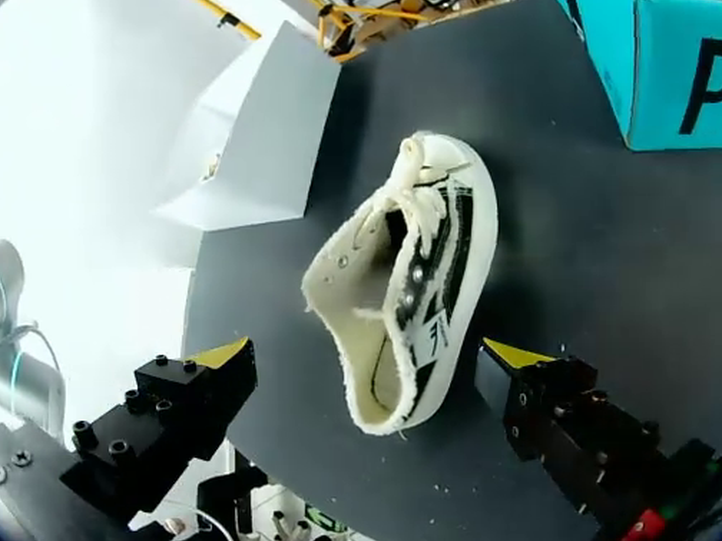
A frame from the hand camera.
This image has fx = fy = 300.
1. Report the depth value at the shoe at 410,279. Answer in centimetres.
Roughly 17.8 centimetres from the viewpoint.
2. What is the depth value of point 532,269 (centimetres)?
I'd say 21.4 centimetres.
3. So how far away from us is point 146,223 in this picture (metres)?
The depth is 1.189 metres.
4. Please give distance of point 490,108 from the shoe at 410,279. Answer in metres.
Straight line: 0.216 metres.
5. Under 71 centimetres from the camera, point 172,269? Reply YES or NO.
NO.
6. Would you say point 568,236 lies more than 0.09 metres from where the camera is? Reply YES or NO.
YES.
